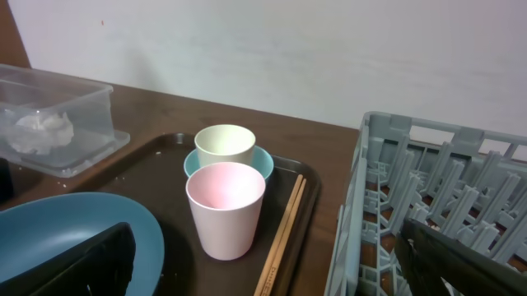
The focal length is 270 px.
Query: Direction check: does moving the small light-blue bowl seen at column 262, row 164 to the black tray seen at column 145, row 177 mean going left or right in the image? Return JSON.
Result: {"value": "left"}
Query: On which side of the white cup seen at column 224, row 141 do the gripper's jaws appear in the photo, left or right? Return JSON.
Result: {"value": "right"}
